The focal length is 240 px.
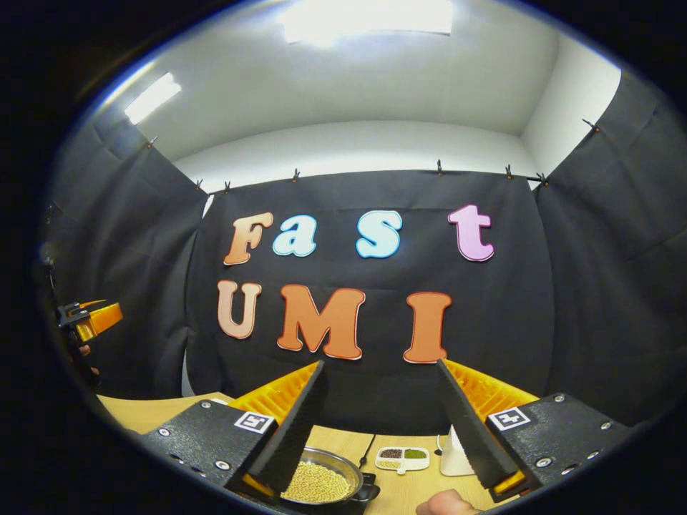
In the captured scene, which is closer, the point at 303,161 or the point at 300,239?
the point at 300,239

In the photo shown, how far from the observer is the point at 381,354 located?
0.673 meters

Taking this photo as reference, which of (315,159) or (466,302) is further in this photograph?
(315,159)

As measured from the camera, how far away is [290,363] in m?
0.751

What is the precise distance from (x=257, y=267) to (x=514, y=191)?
3.696 ft

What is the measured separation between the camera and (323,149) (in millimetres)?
1551

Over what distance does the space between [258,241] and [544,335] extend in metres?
1.215

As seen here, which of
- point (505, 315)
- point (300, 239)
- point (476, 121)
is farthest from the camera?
point (476, 121)

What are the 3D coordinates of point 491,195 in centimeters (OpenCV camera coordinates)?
(58.7, -29.2, 75.2)

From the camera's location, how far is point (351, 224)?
0.845 meters

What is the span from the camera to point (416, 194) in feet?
2.714

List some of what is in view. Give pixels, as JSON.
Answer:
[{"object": "pot", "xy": [320, 481]}, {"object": "table", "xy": [134, 411]}, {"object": "small white tray", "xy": [405, 458]}]

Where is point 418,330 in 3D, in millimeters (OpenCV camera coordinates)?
(233, 262, 664)

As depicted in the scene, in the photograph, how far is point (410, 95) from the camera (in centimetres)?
131.1

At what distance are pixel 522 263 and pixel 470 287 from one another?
9.46 inches

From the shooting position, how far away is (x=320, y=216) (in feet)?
2.929

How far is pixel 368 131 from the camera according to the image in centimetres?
156.2

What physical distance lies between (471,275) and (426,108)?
1.662 metres
